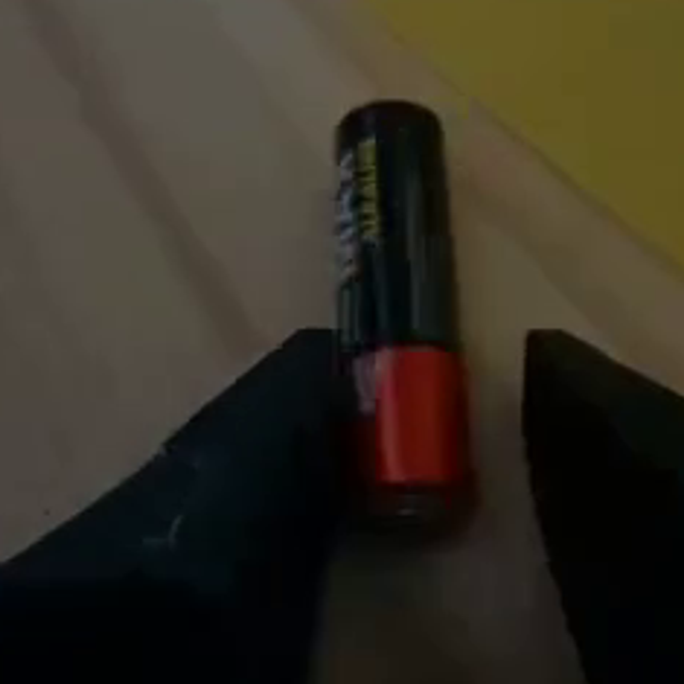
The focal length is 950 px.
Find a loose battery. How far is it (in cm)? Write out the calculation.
Location: (391, 295)
Edges: (378, 100), (416, 526)
Apparent size = √((416 − 378)² + (526 − 100)²) = 428 px
Real size ≈ 5.0 cm
Depth = focal length × real size / apparent size = 950 × 5.0 / 428 = 11.1 cm
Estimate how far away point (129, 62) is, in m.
0.14
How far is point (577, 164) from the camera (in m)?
0.12
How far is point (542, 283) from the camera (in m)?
0.12
